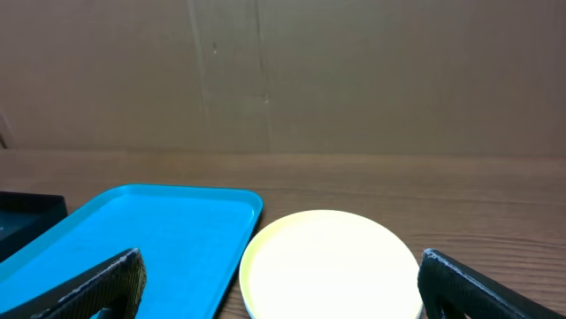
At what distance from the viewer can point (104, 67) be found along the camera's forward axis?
0.669 meters

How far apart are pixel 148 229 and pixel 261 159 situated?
0.923ft

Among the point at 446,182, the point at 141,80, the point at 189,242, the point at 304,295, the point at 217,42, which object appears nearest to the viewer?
the point at 304,295

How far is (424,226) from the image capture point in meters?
0.385

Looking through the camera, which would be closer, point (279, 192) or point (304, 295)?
point (304, 295)

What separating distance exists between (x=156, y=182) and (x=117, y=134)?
0.906 ft

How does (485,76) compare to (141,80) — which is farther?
(141,80)

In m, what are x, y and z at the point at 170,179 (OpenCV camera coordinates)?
(-0.221, 0.042, 0.575)

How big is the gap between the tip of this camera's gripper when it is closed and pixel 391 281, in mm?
247

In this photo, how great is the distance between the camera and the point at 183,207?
1.536ft

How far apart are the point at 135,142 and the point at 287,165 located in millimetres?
422

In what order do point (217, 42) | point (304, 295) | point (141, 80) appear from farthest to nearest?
1. point (141, 80)
2. point (217, 42)
3. point (304, 295)

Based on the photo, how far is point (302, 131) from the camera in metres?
0.625

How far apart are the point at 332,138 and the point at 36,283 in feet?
1.721

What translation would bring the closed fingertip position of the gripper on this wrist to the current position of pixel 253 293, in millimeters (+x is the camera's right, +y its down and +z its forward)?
(-27, 102, 195)

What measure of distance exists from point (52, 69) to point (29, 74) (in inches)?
3.16

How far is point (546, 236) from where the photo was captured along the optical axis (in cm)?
35.0

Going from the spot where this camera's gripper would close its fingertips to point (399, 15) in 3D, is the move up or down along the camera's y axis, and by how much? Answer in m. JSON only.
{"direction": "up", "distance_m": 0.282}

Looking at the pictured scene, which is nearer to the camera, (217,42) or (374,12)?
(374,12)

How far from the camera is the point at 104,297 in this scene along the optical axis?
7.4 cm

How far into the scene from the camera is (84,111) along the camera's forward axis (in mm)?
737

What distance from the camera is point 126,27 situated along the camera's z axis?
2.012 feet

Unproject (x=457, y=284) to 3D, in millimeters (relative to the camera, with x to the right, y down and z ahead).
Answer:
(46, 33, 74)

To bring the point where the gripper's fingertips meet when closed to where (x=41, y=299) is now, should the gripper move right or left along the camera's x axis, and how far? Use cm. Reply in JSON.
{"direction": "left", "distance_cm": 5.1}

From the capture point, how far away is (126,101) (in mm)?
696

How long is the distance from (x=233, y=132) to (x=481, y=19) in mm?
510

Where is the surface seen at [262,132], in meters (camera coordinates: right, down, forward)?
(-0.041, -0.058, 0.647)
